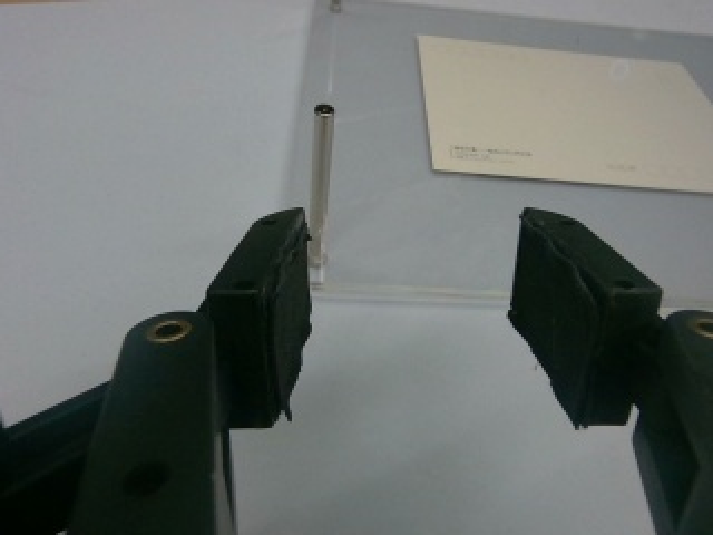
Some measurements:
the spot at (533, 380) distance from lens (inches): 6.6
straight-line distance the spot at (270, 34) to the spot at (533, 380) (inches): 10.3
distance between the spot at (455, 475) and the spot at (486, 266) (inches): 3.4
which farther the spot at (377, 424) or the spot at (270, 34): spot at (270, 34)
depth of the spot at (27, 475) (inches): 2.6
